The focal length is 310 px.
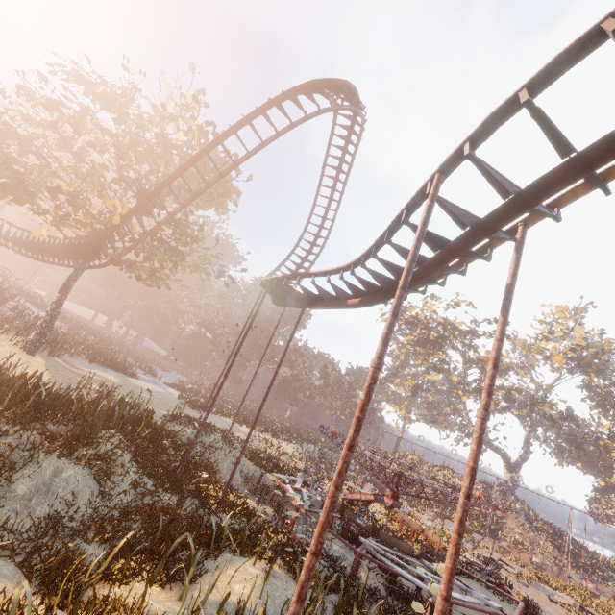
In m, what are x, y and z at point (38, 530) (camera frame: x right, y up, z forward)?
(-6.27, -5.21, 7.18)

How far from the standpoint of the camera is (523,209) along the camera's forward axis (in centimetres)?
501

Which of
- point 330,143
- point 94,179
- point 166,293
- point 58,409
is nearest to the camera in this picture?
point 58,409

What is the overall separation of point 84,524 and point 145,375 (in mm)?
33555

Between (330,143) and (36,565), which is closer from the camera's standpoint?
(36,565)

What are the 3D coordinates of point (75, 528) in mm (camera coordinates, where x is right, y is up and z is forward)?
(-5675, -5416, 7520)

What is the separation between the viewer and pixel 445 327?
1612 inches

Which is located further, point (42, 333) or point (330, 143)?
point (330, 143)

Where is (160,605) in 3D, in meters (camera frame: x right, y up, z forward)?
(-3.06, -6.23, 6.42)

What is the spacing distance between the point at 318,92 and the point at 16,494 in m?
19.9

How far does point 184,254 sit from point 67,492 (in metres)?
15.6

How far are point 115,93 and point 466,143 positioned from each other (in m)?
23.3

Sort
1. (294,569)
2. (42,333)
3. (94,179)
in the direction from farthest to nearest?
(42,333), (94,179), (294,569)

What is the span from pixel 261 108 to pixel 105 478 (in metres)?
16.7

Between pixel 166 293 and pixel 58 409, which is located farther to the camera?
pixel 166 293

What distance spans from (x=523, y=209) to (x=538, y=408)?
42.8m

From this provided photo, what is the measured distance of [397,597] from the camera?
10945 millimetres

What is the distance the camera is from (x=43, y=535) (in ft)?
23.5

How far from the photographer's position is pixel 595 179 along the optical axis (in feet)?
15.6

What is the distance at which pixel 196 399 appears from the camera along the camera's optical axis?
112 feet

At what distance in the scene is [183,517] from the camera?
10.7 m

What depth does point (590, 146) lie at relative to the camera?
4.25 metres

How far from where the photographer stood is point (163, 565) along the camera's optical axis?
797cm
